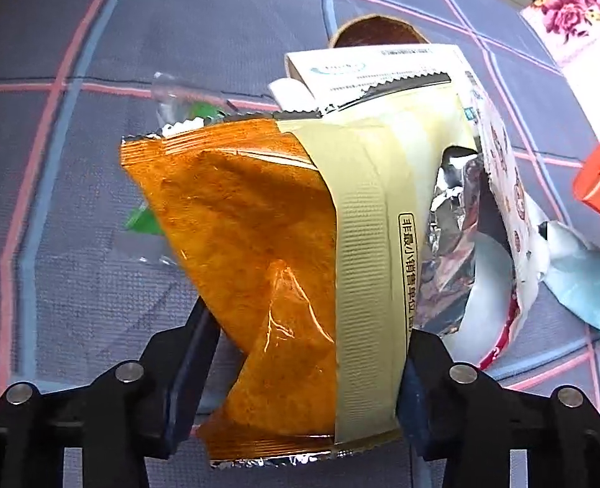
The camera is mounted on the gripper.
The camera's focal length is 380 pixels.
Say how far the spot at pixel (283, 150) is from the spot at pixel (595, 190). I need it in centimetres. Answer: 13.3
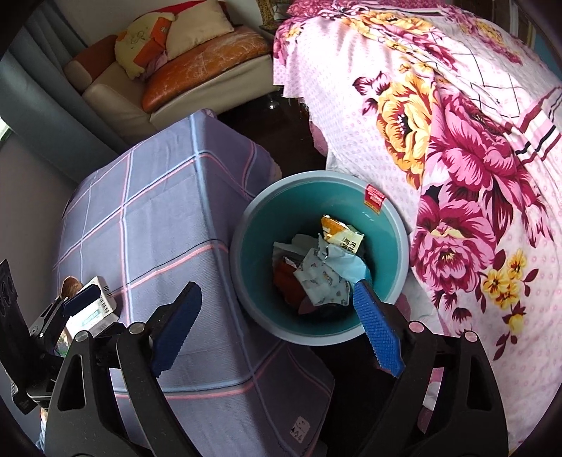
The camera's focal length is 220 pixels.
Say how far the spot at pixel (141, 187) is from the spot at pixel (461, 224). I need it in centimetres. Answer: 45.0
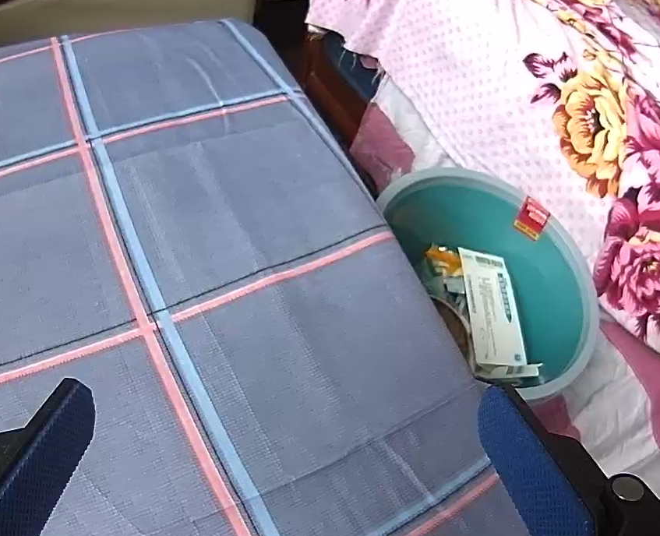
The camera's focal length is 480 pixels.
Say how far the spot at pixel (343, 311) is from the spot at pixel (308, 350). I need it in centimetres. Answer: 3.4
